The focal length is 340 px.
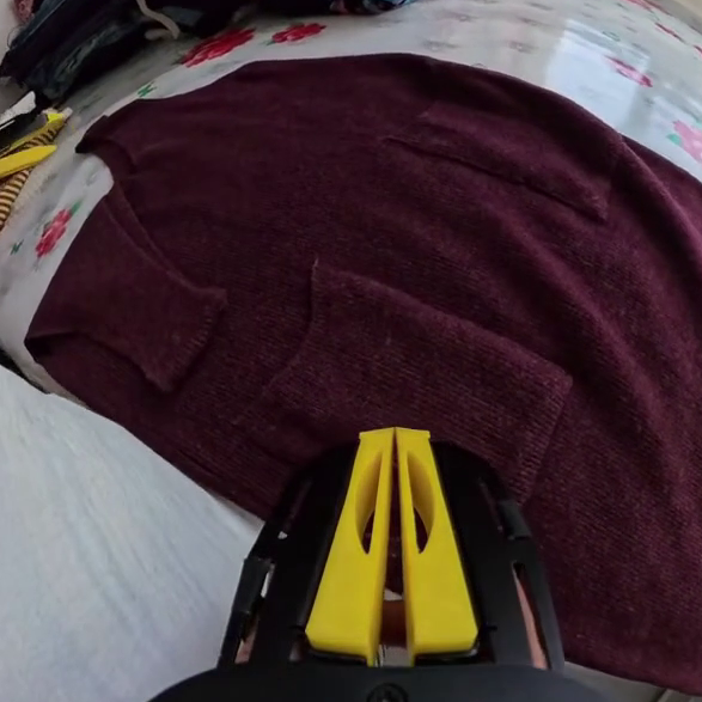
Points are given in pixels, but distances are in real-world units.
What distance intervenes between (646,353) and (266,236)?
12.95 inches

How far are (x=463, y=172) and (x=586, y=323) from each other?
167mm

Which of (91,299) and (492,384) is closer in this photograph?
(492,384)

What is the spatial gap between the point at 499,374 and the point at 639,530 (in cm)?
16.7

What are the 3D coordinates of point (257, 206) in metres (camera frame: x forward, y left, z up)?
(0.300, 0.085, 0.136)

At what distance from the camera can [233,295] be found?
0.275 m

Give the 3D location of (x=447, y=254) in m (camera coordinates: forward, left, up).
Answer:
(0.255, -0.073, 0.077)

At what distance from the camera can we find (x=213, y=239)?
29.8 cm

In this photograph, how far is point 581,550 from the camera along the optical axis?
0.173 m

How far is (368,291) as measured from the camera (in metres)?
0.250

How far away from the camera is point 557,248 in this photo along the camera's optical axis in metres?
0.246

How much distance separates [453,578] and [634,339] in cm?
26.6

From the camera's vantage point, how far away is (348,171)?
11.62 inches

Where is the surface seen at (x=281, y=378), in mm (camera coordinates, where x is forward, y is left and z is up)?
(241, 50, -18)

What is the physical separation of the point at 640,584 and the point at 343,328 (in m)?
0.309

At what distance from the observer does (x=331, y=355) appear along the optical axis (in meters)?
0.243

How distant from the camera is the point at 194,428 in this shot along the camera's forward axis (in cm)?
24.3

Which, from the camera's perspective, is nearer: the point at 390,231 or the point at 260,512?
the point at 260,512

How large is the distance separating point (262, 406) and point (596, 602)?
0.967 ft

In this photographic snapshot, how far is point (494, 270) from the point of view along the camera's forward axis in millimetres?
247

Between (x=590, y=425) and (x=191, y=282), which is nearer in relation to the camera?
(x=590, y=425)
